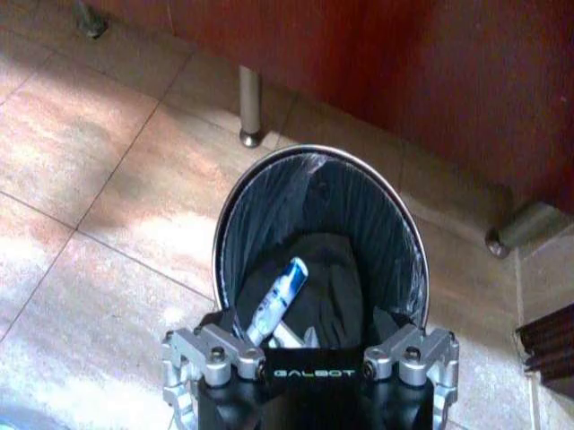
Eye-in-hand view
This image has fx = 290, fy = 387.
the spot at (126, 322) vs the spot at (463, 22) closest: the spot at (463, 22)
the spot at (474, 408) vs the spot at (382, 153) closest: the spot at (474, 408)
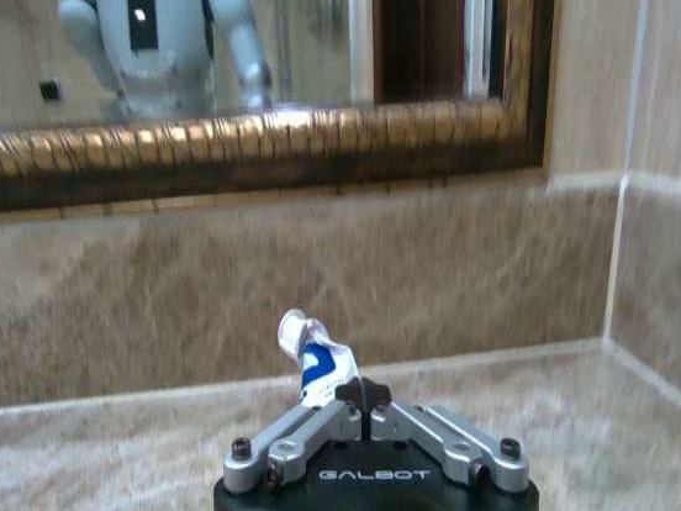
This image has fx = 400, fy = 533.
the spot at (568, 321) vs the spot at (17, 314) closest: the spot at (17, 314)
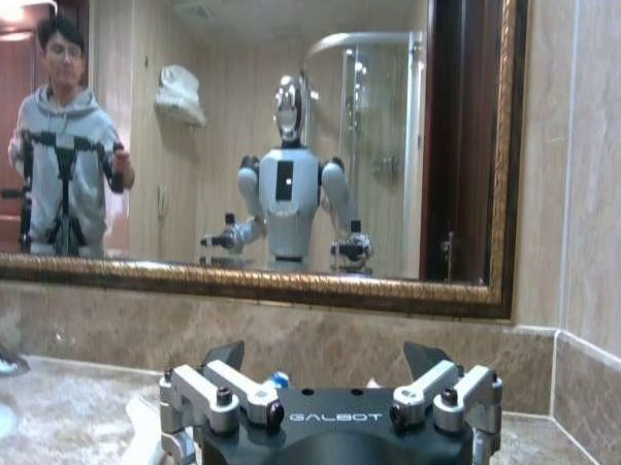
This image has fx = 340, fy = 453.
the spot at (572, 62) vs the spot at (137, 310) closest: the spot at (572, 62)
